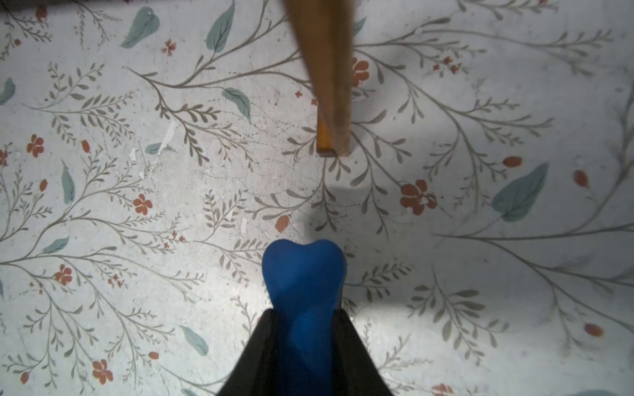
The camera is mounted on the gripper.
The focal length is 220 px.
depth order pixel (446, 245) vs pixel (312, 268) - farther: pixel (446, 245)
pixel (348, 164)–pixel (312, 268) distance: 6.4 centimetres
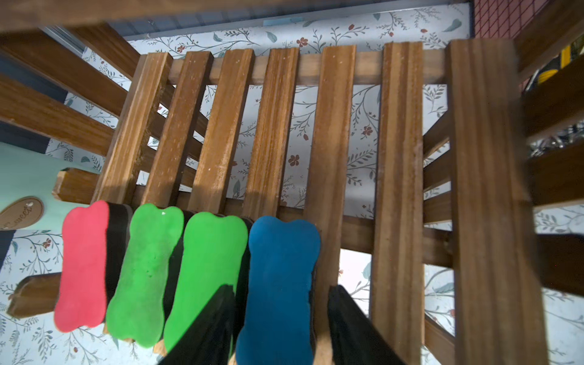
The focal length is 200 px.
depth order pixel (261, 180) vs pixel (320, 295) - farther: pixel (261, 180)
pixel (479, 78)–pixel (261, 180) distance: 14.6 centimetres
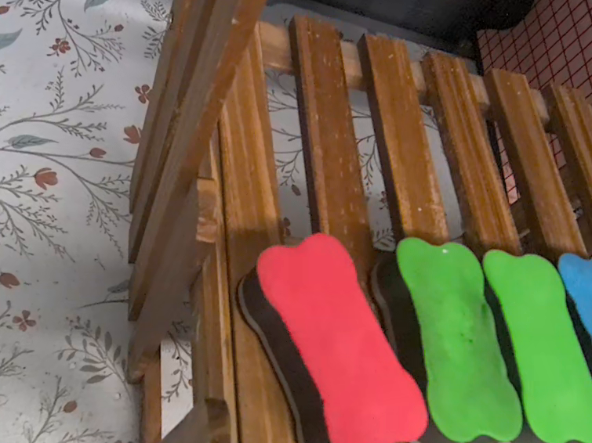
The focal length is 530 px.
depth order pixel (576, 331) vs pixel (65, 56) - farther: pixel (65, 56)
pixel (65, 56)–pixel (426, 34) distance: 39.3 centimetres
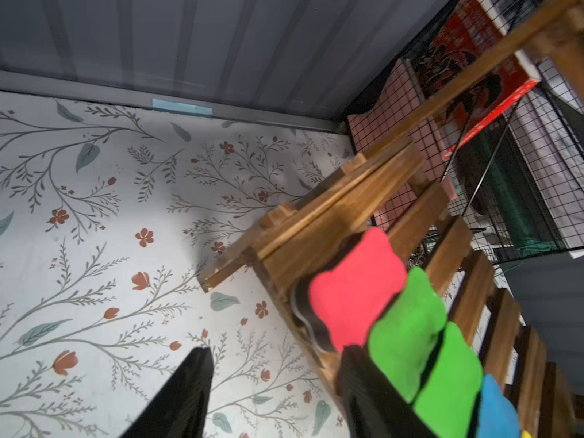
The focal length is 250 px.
depth order pixel (436, 316) vs pixel (116, 86) - farther: pixel (116, 86)
pixel (356, 319)–pixel (285, 162) distance: 26.4 centimetres
